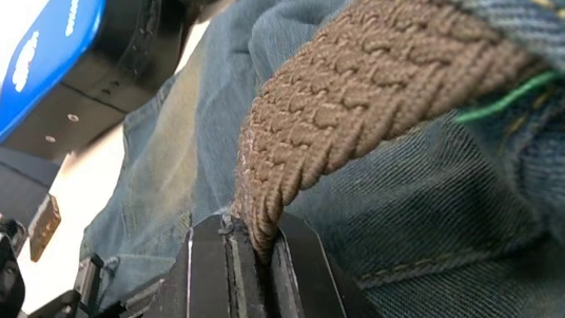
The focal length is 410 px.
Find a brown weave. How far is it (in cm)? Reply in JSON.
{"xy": [402, 57], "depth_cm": 5.8}
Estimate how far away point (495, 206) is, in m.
0.100
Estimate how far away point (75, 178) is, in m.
0.604
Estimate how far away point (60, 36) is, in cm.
45.7
